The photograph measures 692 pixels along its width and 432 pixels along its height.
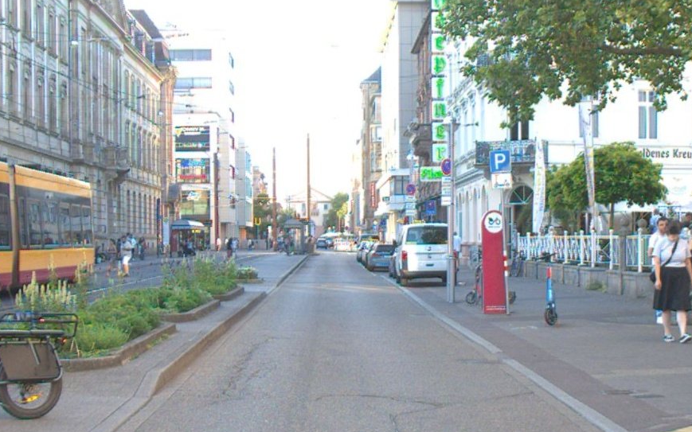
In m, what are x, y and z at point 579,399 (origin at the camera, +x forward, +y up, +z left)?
(13.00, -1.78, -2.37)

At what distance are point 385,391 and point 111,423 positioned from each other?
3.40 m

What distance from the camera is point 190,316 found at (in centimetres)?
2173

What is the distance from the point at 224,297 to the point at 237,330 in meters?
7.41

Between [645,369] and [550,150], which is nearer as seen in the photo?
[645,369]

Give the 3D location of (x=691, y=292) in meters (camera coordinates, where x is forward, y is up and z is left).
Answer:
(21.75, -1.24, -5.88)

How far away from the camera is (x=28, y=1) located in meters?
73.8

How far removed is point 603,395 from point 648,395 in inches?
18.8

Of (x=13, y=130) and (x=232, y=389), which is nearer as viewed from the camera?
(x=232, y=389)

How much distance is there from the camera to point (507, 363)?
1688 cm

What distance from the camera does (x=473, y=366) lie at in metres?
16.1

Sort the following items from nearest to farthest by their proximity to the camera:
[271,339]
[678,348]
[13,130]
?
1. [678,348]
2. [271,339]
3. [13,130]

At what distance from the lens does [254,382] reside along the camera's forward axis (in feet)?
47.4

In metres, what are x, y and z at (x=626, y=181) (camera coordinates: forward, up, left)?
(37.52, 0.96, -8.19)

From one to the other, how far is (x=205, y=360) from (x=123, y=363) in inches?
120

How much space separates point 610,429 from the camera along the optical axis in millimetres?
10736

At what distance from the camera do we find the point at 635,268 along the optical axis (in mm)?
34782

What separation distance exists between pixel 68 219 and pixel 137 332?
23.0 meters

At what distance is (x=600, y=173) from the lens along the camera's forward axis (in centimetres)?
3773

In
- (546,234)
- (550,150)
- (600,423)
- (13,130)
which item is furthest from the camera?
(13,130)

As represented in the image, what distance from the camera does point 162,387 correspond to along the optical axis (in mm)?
13220

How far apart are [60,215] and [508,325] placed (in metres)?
18.6
